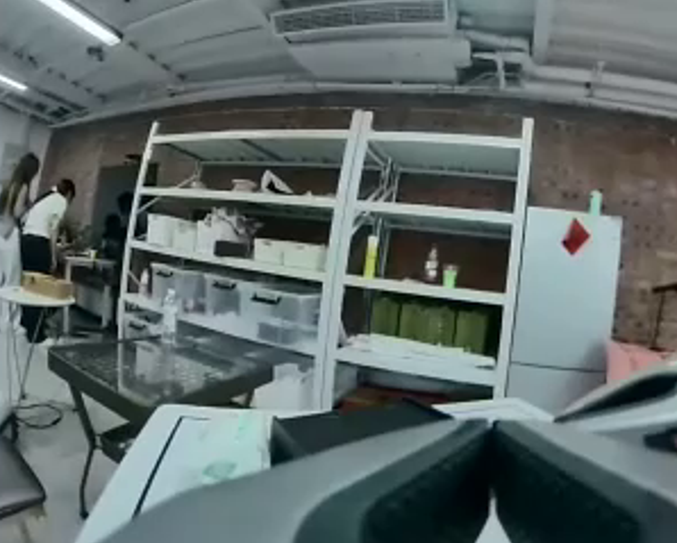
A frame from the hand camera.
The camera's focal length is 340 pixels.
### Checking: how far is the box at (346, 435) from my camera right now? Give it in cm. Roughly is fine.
Roughly 47 cm.

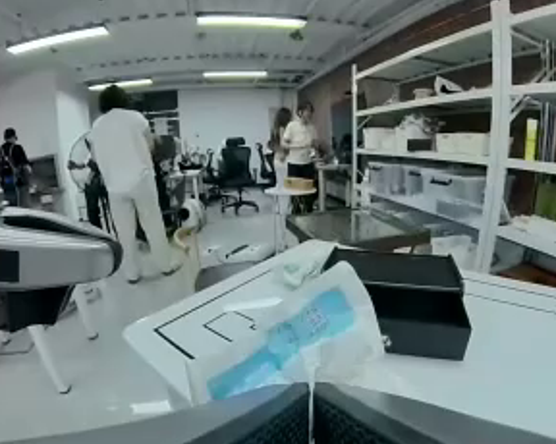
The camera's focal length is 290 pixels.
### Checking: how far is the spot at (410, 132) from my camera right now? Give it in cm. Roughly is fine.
Roughly 239 cm.

